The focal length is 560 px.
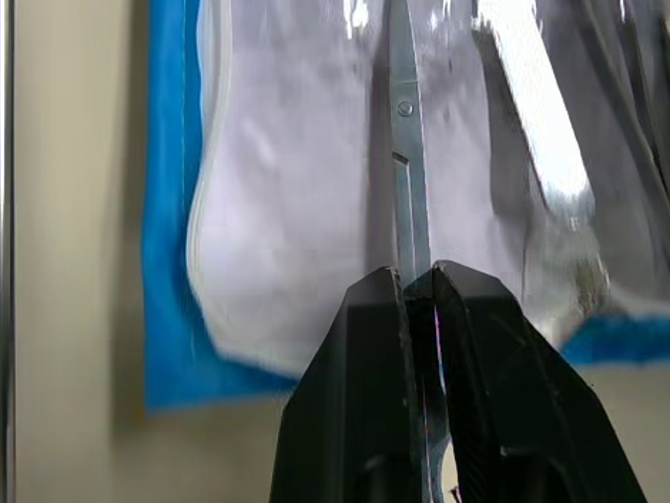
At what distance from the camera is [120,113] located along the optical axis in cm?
12.5

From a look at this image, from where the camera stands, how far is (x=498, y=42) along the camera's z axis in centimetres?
11.6

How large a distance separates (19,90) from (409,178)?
90 millimetres

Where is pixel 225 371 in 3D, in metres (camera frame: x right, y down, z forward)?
(-0.022, 0.025, 0.117)

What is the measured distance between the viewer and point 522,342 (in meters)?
0.070

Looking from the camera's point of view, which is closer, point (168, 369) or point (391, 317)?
point (391, 317)

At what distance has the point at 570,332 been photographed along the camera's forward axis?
11.6 centimetres

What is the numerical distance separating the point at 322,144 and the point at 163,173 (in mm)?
34

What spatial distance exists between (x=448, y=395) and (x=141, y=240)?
7.1 centimetres

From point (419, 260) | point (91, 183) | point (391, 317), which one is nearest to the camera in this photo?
point (391, 317)

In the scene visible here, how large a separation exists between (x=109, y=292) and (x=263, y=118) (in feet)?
0.165

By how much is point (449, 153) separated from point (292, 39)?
42mm

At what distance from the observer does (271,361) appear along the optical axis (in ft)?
0.384

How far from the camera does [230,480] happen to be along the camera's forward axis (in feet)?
0.395

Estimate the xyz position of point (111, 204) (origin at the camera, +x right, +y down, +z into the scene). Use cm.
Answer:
(-4.9, -1.0, 12.4)

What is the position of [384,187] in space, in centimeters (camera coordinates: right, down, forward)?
(1.0, -1.3, 11.6)

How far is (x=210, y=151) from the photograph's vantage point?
11.9cm

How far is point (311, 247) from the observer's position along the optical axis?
0.390 ft

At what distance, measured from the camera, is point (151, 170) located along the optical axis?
117 millimetres

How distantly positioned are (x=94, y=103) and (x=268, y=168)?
4.3 centimetres

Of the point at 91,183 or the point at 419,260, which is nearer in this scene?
the point at 419,260

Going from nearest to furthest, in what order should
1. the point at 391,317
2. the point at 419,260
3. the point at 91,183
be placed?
the point at 391,317 → the point at 419,260 → the point at 91,183
